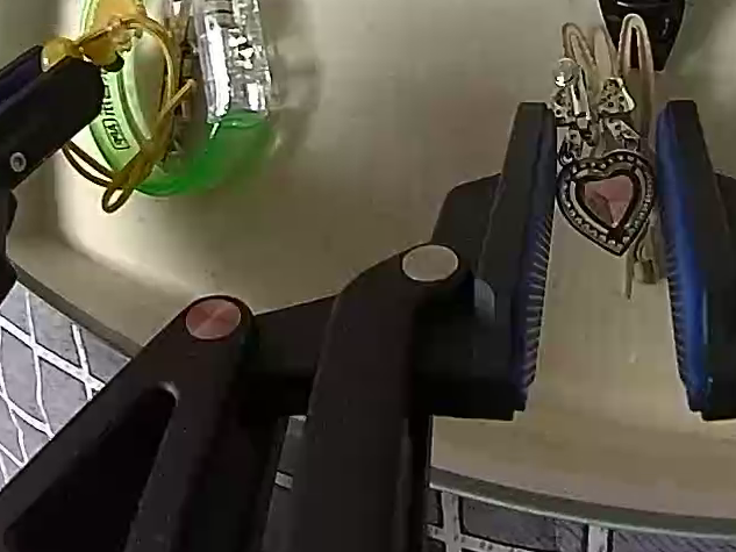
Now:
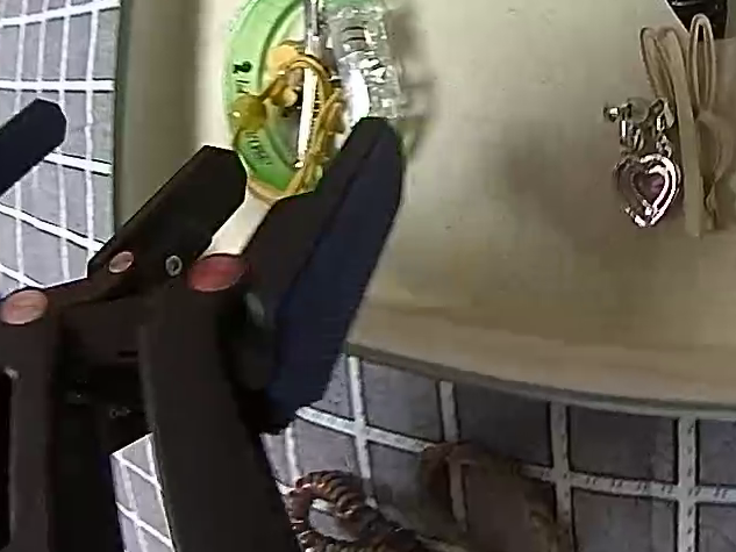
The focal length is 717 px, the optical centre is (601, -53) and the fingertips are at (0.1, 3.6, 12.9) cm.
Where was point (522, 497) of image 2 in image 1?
out of view
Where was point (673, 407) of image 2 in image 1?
[581, 511]
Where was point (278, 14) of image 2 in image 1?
out of view
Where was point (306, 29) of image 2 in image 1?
out of view
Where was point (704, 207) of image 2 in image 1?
[633, 256]
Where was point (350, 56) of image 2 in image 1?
[213, 32]
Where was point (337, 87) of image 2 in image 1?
[195, 67]
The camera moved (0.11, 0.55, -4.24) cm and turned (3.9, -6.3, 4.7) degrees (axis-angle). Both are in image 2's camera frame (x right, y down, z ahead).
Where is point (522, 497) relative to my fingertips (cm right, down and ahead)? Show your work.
In image 1: out of view, so can't triangulate
Depth ≈ 17.0 cm
Right of the camera ≈ -2.4 cm
Down from the camera ≈ 16.8 cm
From the fingertips = (right, down, depth) - fingertips = (-2.4, 16.8, 17.0) - (0.1, 3.6, 12.9) = (-2.5, 13.2, 4.1) cm
Would the fingertips close on that exact spot? no
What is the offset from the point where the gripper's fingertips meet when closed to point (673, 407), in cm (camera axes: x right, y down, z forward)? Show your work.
In image 1: (581, 511)
Lens distortion: too large to triangulate
Depth ≈ 13.4 cm
Right of the camera ≈ 1.6 cm
Down from the camera ≈ 10.1 cm
From the fingertips = (right, down, depth) - fingertips = (1.6, 10.1, 13.4) - (0.1, 3.6, 12.9) = (1.5, 6.5, 0.5) cm
Would the fingertips close on that exact spot? no
